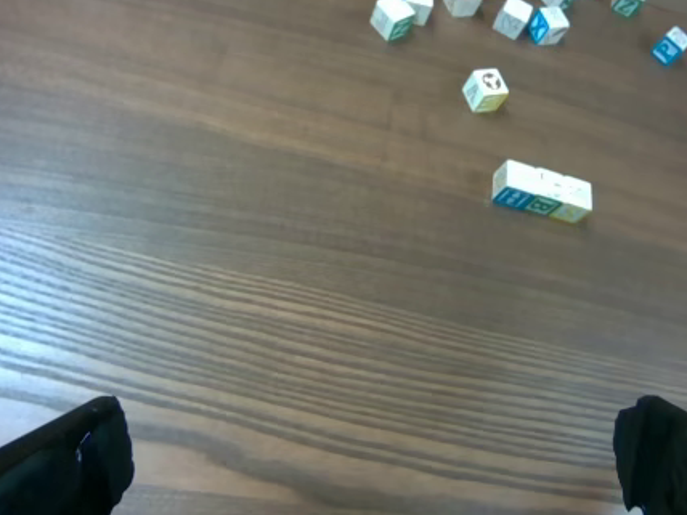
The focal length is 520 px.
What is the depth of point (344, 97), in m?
0.49
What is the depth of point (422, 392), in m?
0.40
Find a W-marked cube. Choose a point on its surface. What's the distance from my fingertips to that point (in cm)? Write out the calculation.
Where the fingertips would meet: at (376, 425), depth ≈ 9.5 cm
W-marked cube: at (549, 24), depth ≈ 58.1 cm
Forward = object depth − fingertip depth = 58.1 − 9.5 = 48.6 cm
Right of the fingertips ≈ 18.9 cm
Down from the fingertips ≈ -27.6 cm
Distance = √(forward² + right² + down²) = √(48.6² + 18.9² + (-27.6)²) = 59.0 cm
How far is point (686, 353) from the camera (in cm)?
48.3
